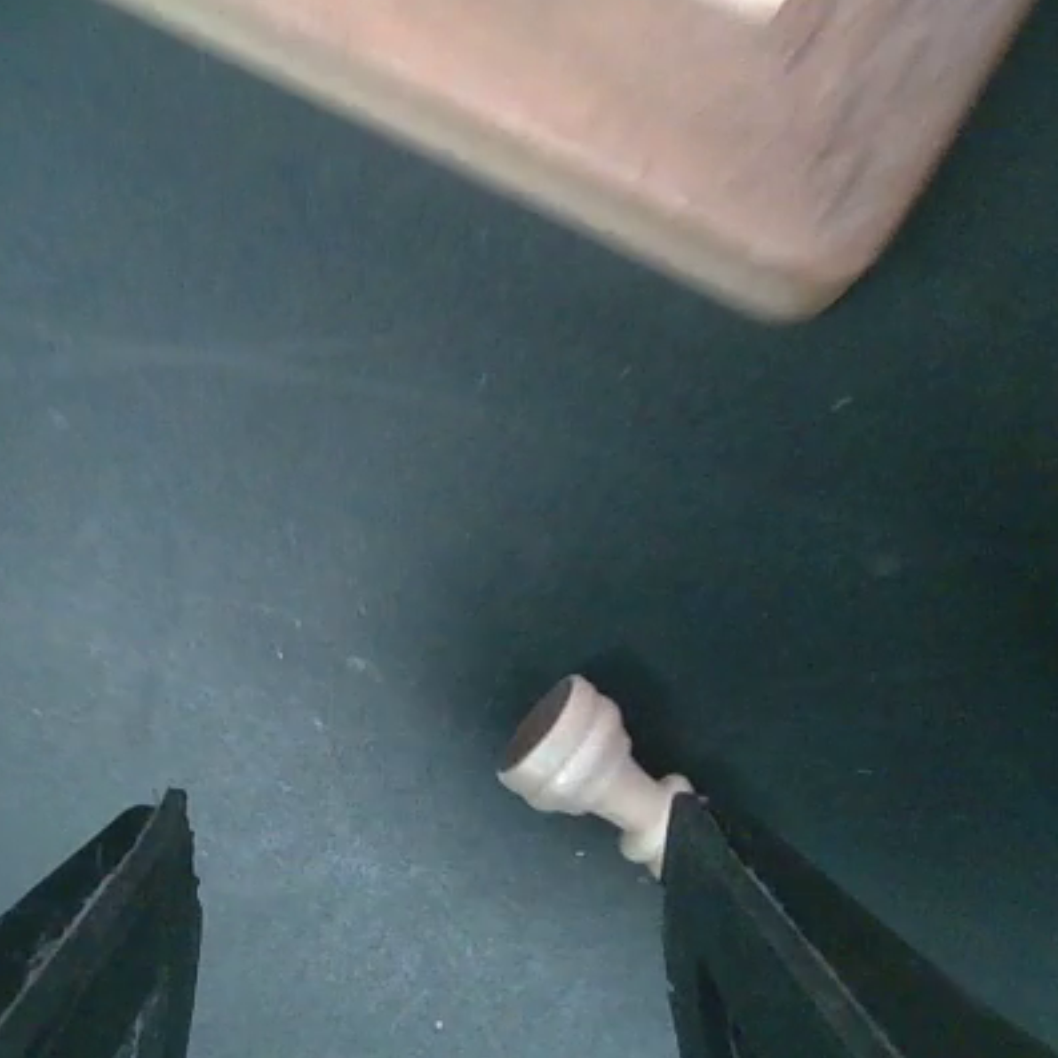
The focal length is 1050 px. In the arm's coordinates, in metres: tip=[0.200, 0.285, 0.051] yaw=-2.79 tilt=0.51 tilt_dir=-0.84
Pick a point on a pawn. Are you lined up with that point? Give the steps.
Pawn: pixel (566, 763)
Where the gripper would land: (491, 758)
Gap right in the image ≈ 0.011 m
Gap up in the image ≈ 0.003 m
Image right, in the arm's axes = (cos(yaw), sin(yaw)) = (cos(-2.79), sin(-2.79)) = (-0.939, -0.344)
Image up, in the arm's axes = (-sin(yaw), cos(yaw)) = (0.344, -0.939)
Move = gap right × image right + gap up × image up = 0.011 × (-0.939, -0.344) + 0.003 × (0.344, -0.939) = (-0.009, -0.007) m
Goal = tip + move = (0.200, 0.285) + (-0.009, -0.007) = (0.191, 0.278) m
Length of the move = √((-0.009)² + (-0.007)²) = 0.011 m
Lined up (within 0.02 m)? 0.011 < 0.02, so yes
